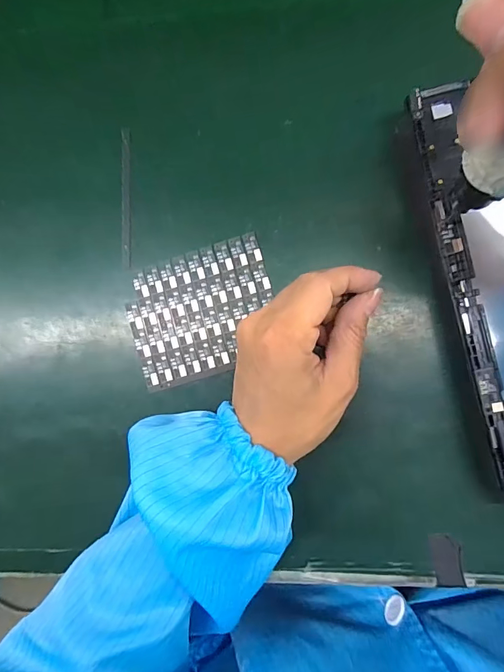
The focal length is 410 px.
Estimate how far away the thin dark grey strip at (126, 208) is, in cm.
28.9
